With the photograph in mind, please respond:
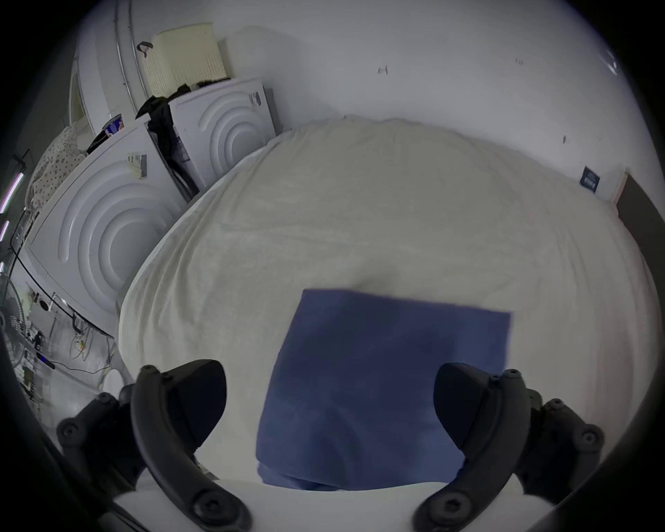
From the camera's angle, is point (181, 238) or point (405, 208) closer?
point (405, 208)

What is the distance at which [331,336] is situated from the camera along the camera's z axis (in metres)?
0.202

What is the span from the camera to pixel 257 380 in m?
0.188

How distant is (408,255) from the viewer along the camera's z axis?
10.09 inches

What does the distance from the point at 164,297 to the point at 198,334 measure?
0.450 ft

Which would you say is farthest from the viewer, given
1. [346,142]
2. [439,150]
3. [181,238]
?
[346,142]

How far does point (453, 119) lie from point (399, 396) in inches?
42.36

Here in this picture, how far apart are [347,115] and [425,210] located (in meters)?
0.866

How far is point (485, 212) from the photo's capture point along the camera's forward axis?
0.938 ft

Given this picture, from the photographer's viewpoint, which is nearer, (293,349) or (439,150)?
(293,349)

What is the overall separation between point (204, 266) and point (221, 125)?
73.3cm

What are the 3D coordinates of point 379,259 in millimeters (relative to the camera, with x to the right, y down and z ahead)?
(63, -10, 258)

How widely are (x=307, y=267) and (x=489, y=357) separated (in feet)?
0.844

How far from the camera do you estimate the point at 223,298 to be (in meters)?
0.258

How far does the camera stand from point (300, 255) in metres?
0.282

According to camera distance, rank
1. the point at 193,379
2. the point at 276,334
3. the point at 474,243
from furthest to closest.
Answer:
the point at 474,243 > the point at 276,334 > the point at 193,379

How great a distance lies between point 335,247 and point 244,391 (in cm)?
22.2

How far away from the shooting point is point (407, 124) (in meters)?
0.620

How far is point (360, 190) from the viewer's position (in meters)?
0.353

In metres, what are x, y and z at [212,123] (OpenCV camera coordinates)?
(-0.501, -0.599, 0.576)

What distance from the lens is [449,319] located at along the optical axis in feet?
0.646

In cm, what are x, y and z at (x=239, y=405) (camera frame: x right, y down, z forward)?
(-10.6, 15.7, 17.3)

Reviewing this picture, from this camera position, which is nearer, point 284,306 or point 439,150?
point 284,306
